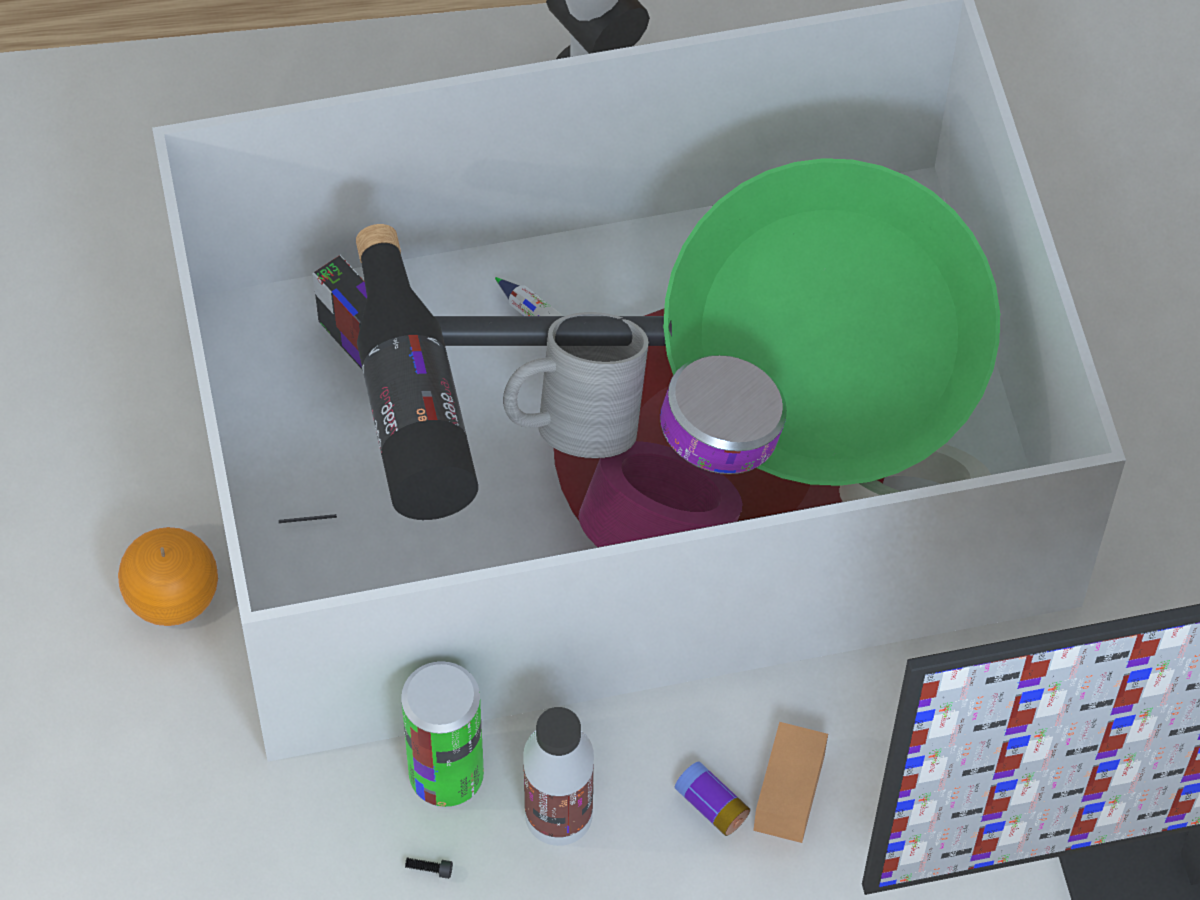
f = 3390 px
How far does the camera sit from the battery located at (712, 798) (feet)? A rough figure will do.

The camera is 8 feet from the battery located at (712, 798).

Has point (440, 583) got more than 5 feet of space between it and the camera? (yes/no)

Yes.

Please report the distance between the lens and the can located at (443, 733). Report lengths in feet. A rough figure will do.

Maybe 7 feet.

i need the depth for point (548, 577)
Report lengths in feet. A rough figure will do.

It's about 7 feet away.

